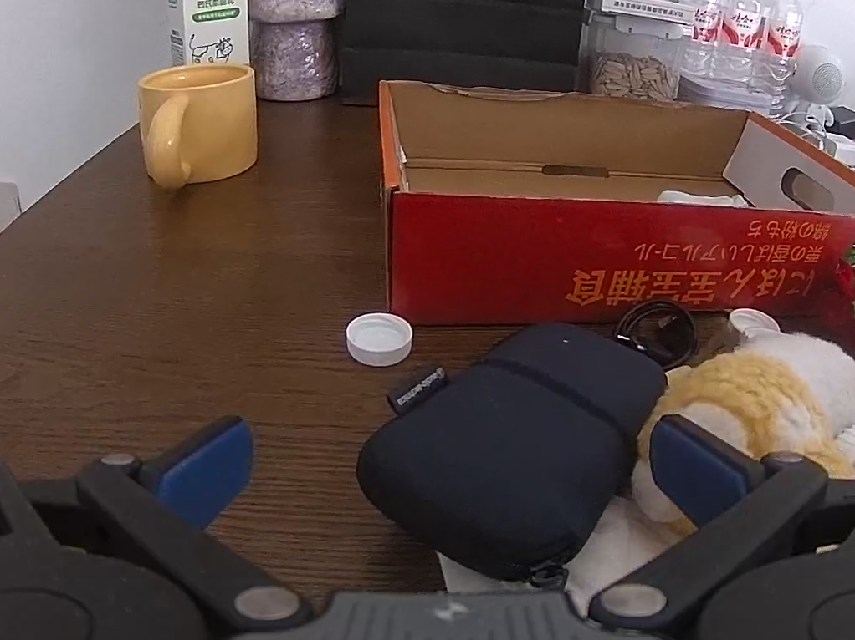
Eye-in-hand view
how wide the white cap at [374, 337] is in centimetres? -> 2.9 cm
Can you estimate how far the yellow-and-white plush toy at [788, 393] is from the navy fabric case at [504, 469] in centimetres? -> 9.1 cm
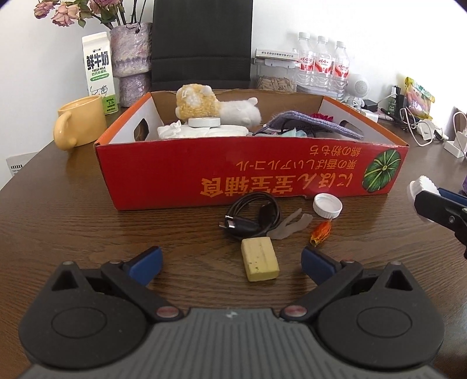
how wide the pale yellow block is in centimetres? -> 2.3 cm
Can you estimate how far the yellow mug at [80, 124] is from the box at [146, 174] in centimetres? -> 25.9 cm
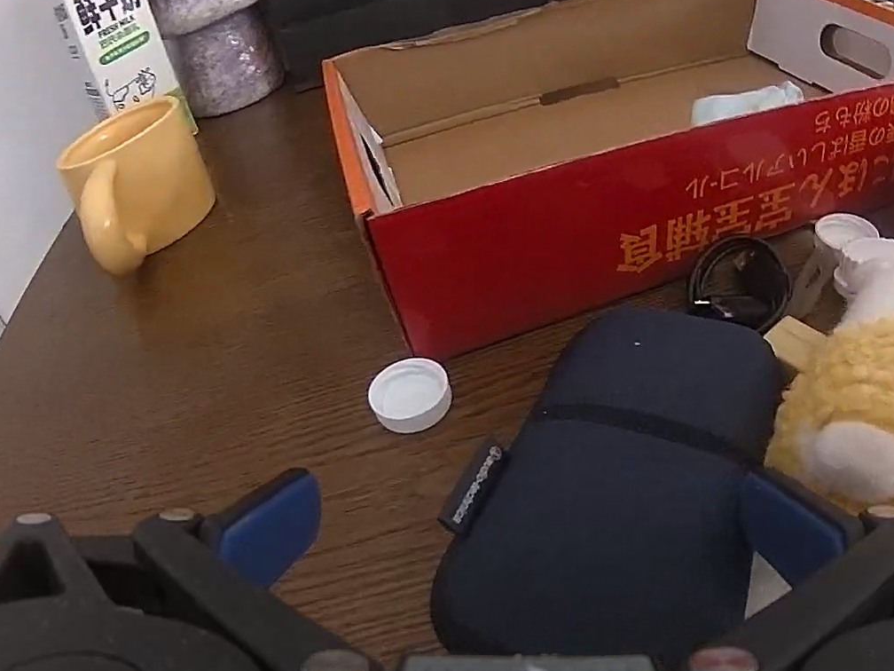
Can you estimate how far the white cap at [410, 397] is from the red cardboard box at [572, 120] in centimetres? -> 24.7 cm
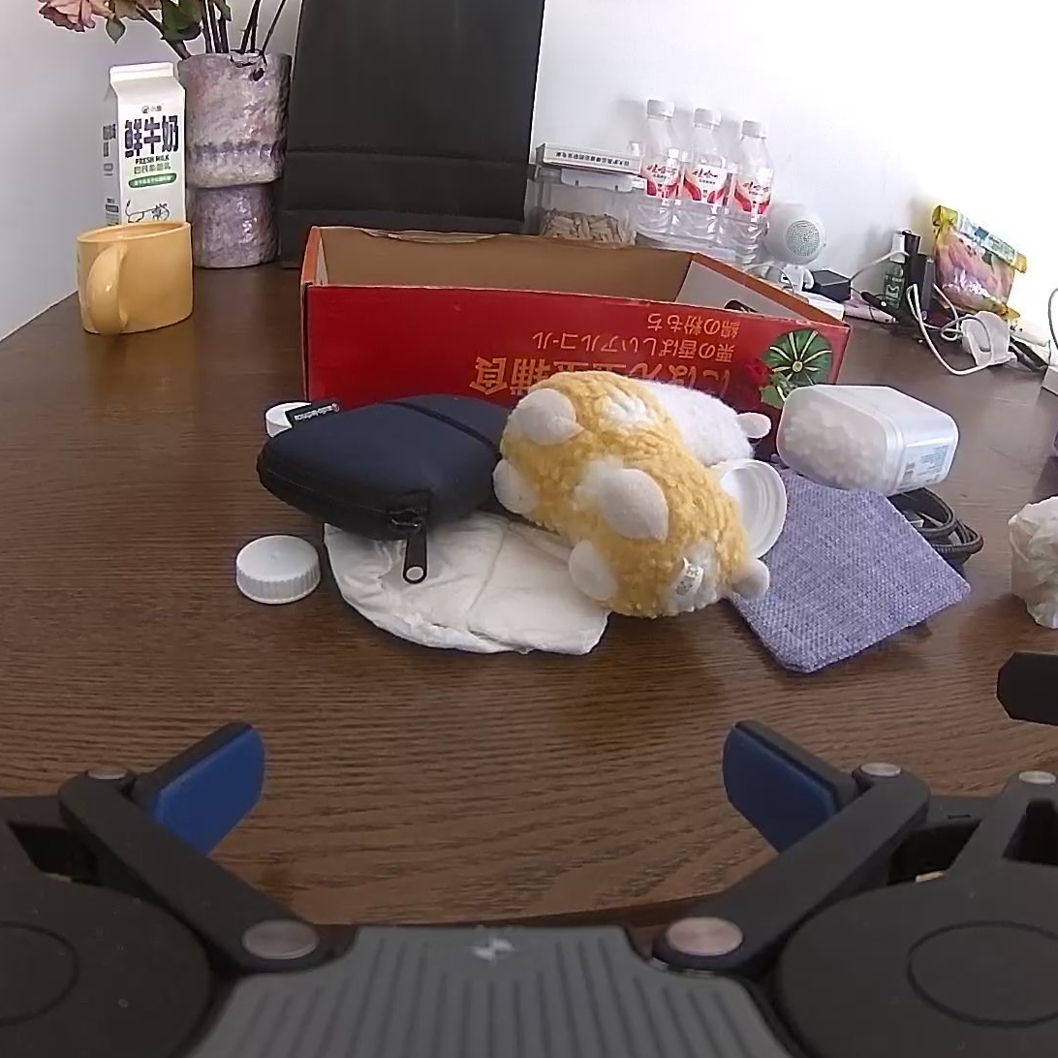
Can you estimate how far the milk carton at [140, 132] is from the yellow mug at [136, 267] in centimetres? -> 22.9 cm
